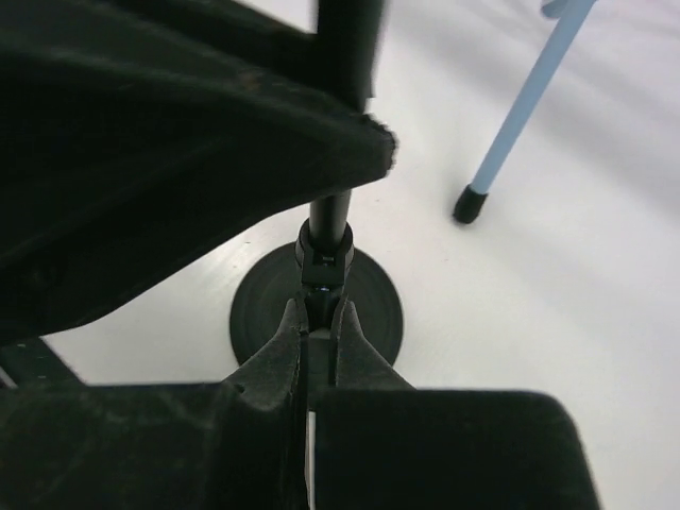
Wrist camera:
is the surface at (486, 330) closer than 41 centimetres to the camera
Yes or no? Answer: Yes.
how far is it the surface at (500, 334) to the surface at (303, 17)
In centimeters, please. Digits only. Answer: 32.4
The surface at (303, 17) vs the surface at (500, 334), which is nearer the lens? Answer: surface at (500, 334)
Give me the depth of the surface at (520, 156). In centimeters, please. Digits only. Answer: 34.2
Looking at this photo, what's the depth of the surface at (88, 84)? In centimeters, please. Digits only. Answer: 5.5
How far does the surface at (520, 156) sit from the surface at (486, 330)? In centimeters, please. Digits only. Answer: 15.1
Say whether the surface at (431, 307) sits closer to the lens than the surface at (269, 21) does. Yes or no? Answer: No.
Estimate the true distance between the surface at (88, 84) and the surface at (269, 21). In centimeters, please. Digits only. Answer: 3.7
